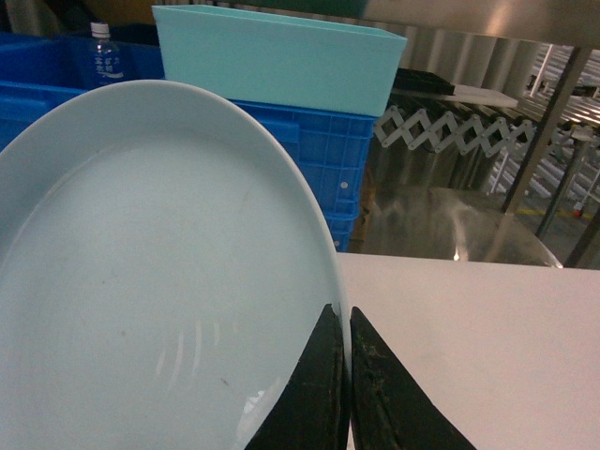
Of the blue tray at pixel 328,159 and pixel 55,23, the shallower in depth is the blue tray at pixel 328,159.
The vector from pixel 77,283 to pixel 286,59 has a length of 42 cm.
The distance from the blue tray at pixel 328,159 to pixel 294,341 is 47 cm.
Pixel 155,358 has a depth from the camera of 13 cm.
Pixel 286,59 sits 48 cm from the camera.
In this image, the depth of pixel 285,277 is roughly 11 cm.
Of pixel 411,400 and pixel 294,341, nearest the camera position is pixel 411,400.
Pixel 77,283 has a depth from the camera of 14 cm.
